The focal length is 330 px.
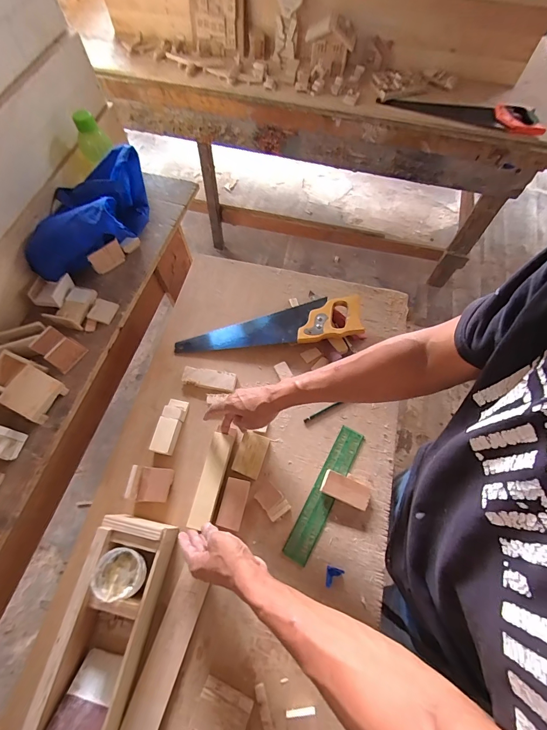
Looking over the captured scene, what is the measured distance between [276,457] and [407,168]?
115.7 centimetres

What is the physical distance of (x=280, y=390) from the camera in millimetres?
526

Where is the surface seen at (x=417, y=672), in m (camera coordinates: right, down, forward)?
(0.131, 0.279, 0.302)

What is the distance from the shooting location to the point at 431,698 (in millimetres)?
278

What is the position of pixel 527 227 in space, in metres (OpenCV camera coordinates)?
(1.395, -0.756, 1.820)

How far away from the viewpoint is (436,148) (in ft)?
3.67

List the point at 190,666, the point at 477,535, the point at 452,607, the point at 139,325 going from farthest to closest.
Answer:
the point at 139,325 > the point at 190,666 > the point at 452,607 > the point at 477,535

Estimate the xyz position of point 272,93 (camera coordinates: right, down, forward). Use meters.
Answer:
(-0.004, -0.903, 1.103)

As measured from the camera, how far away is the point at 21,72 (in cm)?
61.7

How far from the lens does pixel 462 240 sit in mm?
1439

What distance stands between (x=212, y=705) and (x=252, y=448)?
36.8 centimetres

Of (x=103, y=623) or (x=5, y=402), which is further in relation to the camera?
(x=5, y=402)

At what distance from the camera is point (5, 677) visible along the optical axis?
106.7 cm

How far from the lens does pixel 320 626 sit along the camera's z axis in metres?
0.35

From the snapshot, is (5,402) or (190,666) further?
(5,402)

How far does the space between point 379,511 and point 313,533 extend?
12.6 centimetres

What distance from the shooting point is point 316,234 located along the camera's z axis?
160.7 cm

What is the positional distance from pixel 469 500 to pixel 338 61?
4.749ft

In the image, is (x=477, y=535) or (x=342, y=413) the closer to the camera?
(x=477, y=535)

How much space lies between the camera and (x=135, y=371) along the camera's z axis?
1520mm

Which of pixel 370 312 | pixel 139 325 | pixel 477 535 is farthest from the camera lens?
pixel 139 325

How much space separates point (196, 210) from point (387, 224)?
1.08m

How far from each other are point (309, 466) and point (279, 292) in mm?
403
